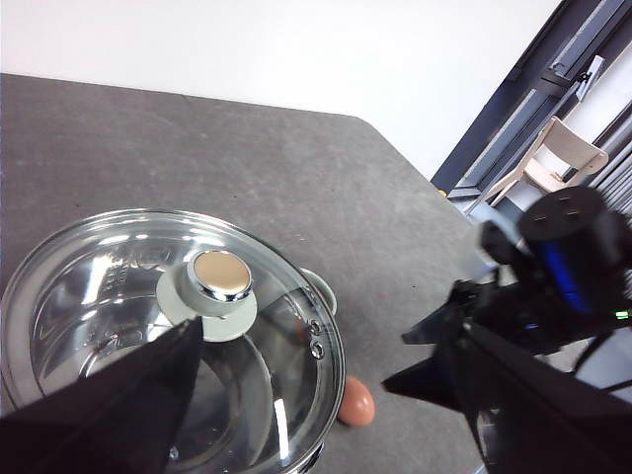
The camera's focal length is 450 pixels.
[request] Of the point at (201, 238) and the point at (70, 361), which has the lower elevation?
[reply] the point at (70, 361)
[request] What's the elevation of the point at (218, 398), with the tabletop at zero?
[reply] about 2.7 centimeters
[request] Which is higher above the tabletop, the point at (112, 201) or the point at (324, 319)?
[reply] the point at (324, 319)
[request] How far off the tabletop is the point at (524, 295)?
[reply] about 25.5 centimeters
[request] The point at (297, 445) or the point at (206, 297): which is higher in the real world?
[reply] the point at (206, 297)
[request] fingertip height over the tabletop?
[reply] about 30.9 centimeters
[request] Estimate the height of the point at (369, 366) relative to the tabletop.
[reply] about 0.0 centimeters
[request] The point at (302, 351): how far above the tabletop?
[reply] about 11.1 centimeters
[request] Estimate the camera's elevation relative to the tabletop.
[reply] about 40.2 centimeters
